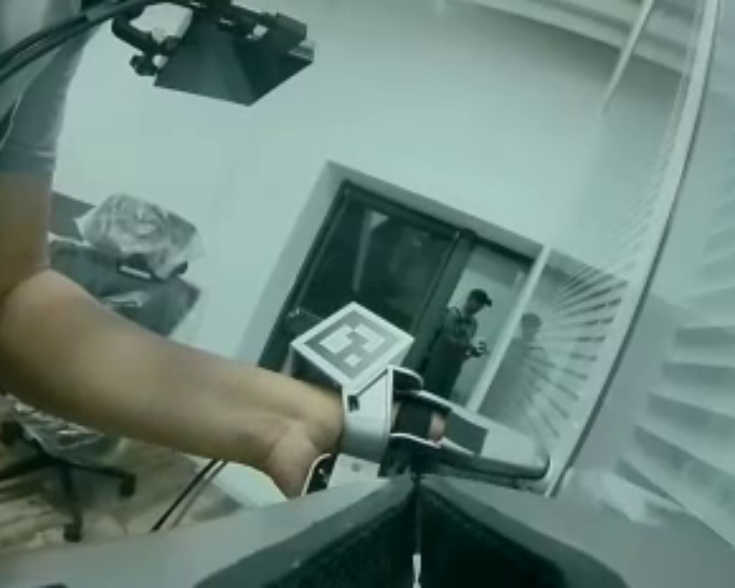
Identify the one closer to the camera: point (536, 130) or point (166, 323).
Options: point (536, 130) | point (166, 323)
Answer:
point (166, 323)
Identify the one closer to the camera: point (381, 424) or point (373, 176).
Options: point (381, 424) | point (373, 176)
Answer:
point (381, 424)
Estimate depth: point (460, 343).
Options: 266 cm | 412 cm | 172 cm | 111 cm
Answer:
172 cm
